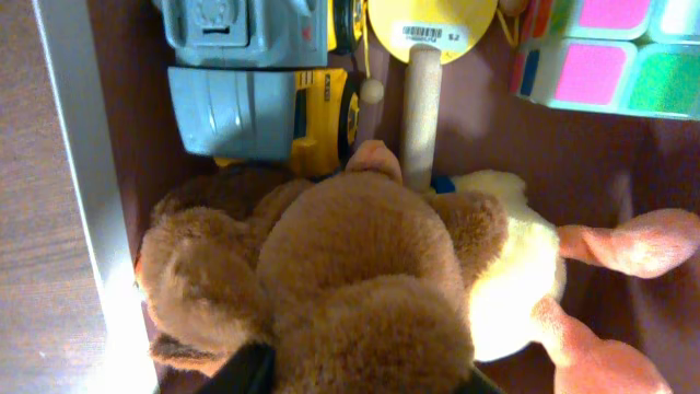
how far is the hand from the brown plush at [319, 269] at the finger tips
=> Close to 2.6 cm.
